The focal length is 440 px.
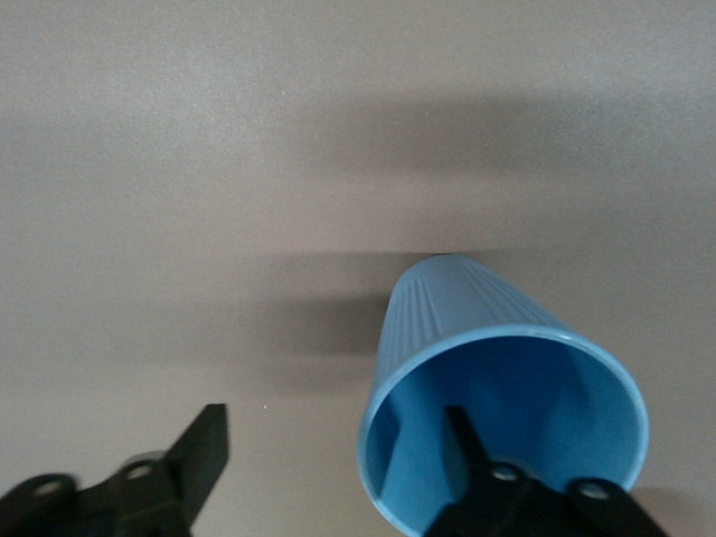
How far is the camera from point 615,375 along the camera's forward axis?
0.122 metres

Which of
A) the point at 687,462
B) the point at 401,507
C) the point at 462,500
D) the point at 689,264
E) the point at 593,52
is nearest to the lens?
the point at 462,500

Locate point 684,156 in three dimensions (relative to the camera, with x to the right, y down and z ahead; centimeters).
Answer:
(14.7, -5.4, 19.6)

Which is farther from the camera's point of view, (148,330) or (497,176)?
(148,330)

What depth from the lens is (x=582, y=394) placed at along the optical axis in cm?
15.1

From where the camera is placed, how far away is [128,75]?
18.4 cm

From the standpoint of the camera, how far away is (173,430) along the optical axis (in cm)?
24.4

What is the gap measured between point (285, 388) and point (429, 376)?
0.078 meters

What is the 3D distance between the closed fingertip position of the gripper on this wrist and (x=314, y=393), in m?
0.074

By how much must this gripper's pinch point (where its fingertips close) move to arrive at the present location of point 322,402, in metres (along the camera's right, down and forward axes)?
(-0.011, 0.009, 0.074)

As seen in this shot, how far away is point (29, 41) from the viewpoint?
17.9 centimetres

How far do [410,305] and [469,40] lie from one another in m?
0.117

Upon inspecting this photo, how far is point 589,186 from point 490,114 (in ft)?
0.190

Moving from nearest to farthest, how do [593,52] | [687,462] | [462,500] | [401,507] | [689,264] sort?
[462,500], [401,507], [593,52], [689,264], [687,462]

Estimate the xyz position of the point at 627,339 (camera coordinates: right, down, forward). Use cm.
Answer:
(14.0, 3.5, 22.7)

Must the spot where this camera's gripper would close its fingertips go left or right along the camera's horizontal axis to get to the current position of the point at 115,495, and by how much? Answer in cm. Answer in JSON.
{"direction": "left", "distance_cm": 4.9}

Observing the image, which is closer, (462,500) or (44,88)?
(462,500)

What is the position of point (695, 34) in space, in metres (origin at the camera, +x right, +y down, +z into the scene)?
(0.139, -0.100, 0.180)

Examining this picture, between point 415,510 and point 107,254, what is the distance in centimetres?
18.0

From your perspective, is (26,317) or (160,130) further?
(26,317)

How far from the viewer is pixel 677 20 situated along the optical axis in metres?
0.178

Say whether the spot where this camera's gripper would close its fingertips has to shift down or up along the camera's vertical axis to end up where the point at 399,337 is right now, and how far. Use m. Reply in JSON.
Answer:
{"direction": "up", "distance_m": 0.044}

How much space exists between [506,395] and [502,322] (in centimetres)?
9.7

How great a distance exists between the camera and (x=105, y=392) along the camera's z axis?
9.26 inches

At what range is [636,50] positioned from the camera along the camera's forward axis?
0.182 metres

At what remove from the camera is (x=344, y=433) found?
245 mm

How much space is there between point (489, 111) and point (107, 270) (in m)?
0.195
